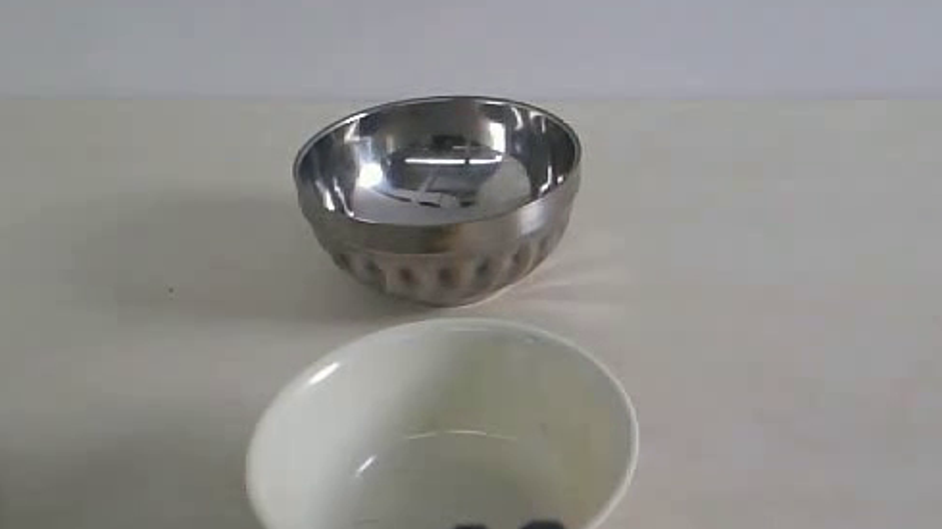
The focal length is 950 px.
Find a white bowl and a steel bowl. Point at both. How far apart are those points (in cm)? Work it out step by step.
White bowl: pixel (433, 426), depth ≈ 37.7 cm
Steel bowl: pixel (437, 199), depth ≈ 49.3 cm
Offset in the image plane ≈ 10.8 cm
Depth offset = 49.3 - 37.7 = 11.6 cm
Total distance = sqrt(offset in the image plane^2 + depth offset^2) = sqrt(10.8^2 + 11.6^2) = 15.8 cm
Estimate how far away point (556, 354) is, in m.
0.347
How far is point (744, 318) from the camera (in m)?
0.448
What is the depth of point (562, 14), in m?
0.638
